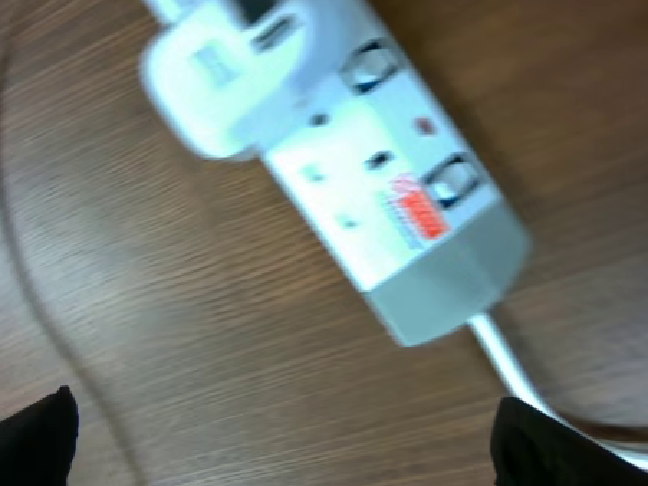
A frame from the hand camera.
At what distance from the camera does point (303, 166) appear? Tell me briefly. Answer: In camera coordinates, point (303, 166) has a depth of 18 centimeters.
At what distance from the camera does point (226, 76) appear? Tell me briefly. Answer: In camera coordinates, point (226, 76) has a depth of 15 centimeters.
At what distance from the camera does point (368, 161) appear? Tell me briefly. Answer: In camera coordinates, point (368, 161) has a depth of 18 centimeters.
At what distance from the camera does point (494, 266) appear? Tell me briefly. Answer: In camera coordinates, point (494, 266) has a depth of 19 centimeters.
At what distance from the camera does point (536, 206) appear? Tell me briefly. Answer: In camera coordinates, point (536, 206) has a depth of 20 centimeters.
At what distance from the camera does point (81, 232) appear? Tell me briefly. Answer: In camera coordinates, point (81, 232) has a depth of 22 centimeters.
